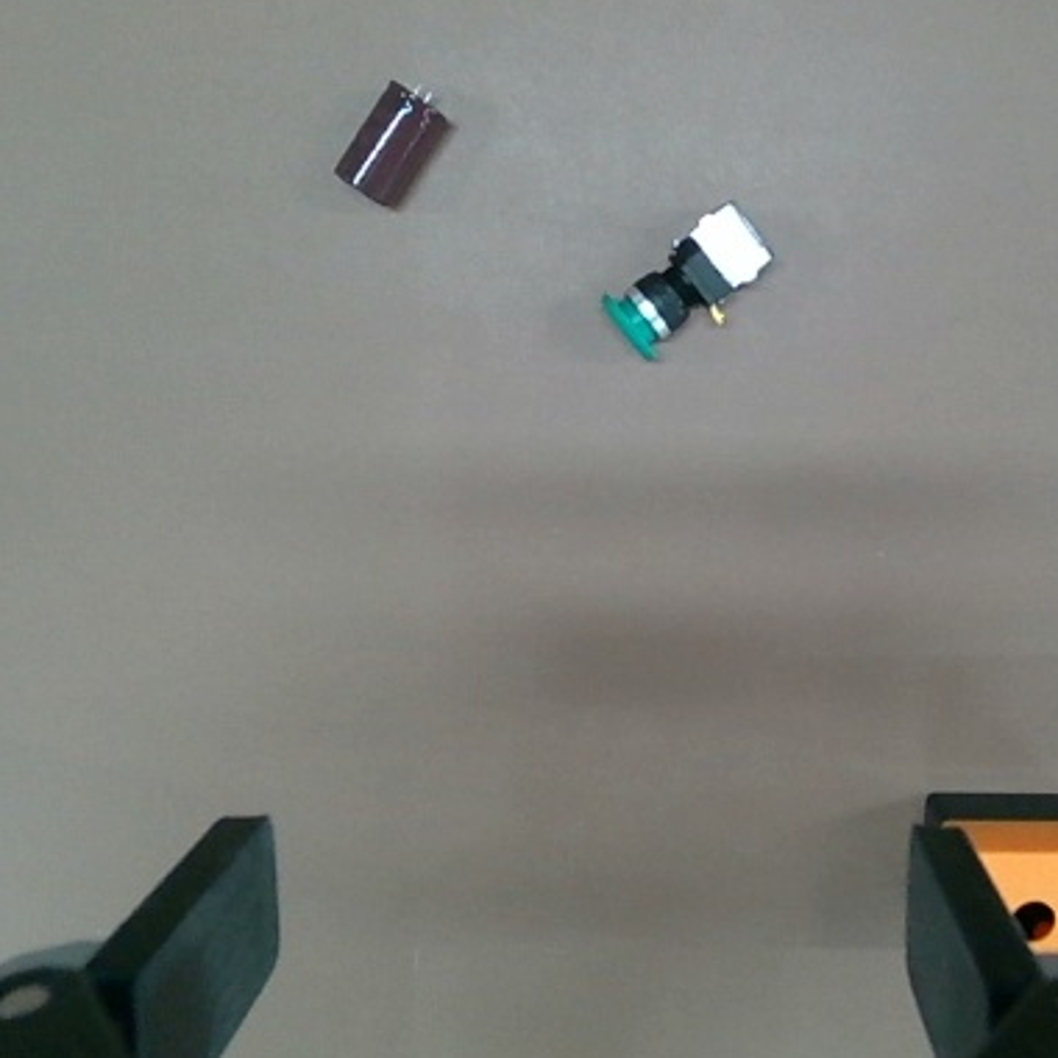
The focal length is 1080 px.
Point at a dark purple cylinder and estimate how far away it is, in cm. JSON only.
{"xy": [396, 143], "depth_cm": 49.3}
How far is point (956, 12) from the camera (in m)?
0.506
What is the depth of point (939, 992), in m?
0.132
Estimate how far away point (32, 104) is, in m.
0.512
